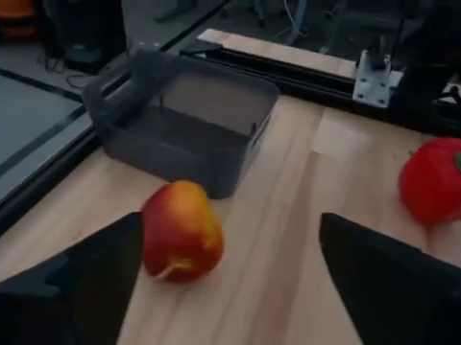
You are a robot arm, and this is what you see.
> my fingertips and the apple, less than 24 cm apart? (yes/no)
Yes
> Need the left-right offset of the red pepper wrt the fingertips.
21.2 cm to the right to line up with the red pepper.
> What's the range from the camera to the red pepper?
The red pepper sits about 28.3 cm away.
